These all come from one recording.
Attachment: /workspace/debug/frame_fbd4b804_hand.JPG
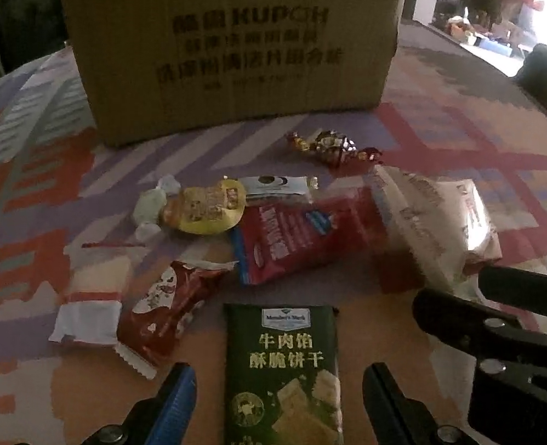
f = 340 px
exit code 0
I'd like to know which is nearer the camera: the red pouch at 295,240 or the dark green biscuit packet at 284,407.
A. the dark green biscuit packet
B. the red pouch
A
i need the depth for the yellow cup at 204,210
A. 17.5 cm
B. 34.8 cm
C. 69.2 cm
A
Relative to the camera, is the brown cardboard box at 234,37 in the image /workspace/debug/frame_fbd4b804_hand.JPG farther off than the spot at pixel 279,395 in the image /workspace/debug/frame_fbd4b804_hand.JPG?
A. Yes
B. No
A
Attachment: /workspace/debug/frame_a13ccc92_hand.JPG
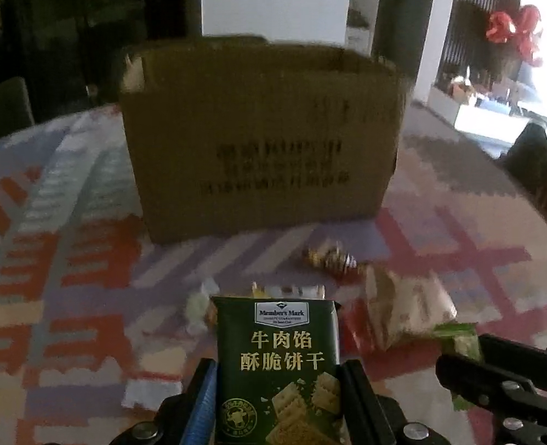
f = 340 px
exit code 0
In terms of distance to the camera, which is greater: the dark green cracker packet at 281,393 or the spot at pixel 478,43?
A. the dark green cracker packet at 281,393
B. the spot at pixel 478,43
B
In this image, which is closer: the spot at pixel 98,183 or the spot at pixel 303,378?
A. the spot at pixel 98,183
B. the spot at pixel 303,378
B
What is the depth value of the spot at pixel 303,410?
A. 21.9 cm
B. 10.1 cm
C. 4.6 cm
B
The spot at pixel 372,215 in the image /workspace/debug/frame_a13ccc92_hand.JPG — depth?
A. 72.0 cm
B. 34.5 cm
B
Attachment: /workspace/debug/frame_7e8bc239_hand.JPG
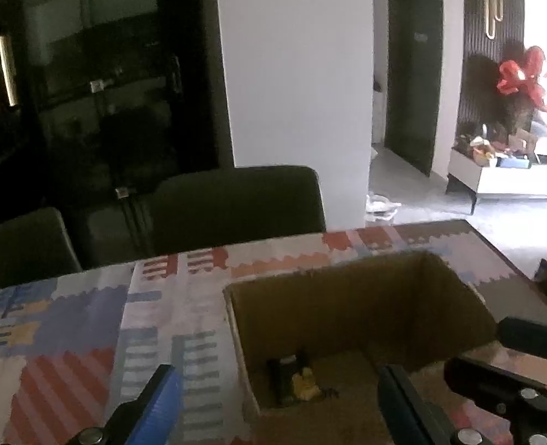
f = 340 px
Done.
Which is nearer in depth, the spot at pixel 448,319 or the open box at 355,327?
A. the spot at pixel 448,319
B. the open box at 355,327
A
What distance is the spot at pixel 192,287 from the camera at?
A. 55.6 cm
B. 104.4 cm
A
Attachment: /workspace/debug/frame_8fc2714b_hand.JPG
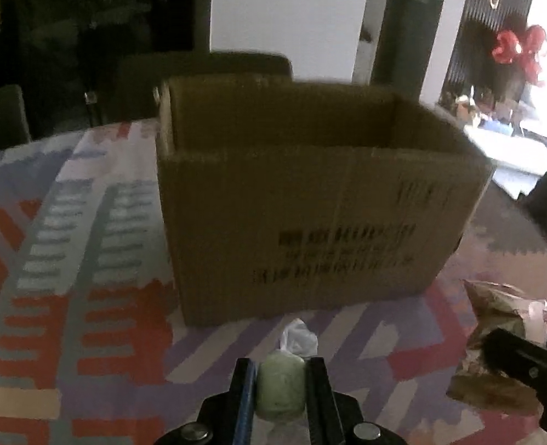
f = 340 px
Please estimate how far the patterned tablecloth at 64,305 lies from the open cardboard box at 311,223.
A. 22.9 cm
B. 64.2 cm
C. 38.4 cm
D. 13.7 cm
A
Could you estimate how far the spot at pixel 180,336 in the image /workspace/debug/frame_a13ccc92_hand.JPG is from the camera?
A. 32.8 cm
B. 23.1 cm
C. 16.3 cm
B
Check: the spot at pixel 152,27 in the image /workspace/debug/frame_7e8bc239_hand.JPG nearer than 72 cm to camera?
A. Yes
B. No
B
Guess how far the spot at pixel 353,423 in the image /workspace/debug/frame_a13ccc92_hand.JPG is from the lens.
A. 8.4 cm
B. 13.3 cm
A
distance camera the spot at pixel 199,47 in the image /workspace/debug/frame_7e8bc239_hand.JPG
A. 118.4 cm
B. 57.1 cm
A
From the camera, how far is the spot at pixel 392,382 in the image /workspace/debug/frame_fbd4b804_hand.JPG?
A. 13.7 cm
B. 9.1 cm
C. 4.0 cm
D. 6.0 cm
B
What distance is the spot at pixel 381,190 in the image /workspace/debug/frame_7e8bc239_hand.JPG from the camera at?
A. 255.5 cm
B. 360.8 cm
A
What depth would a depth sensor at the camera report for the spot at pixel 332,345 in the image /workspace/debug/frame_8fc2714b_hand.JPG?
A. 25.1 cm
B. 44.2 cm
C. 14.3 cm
A
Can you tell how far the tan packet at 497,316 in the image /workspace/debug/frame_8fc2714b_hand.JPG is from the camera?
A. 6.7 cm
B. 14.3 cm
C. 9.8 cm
B
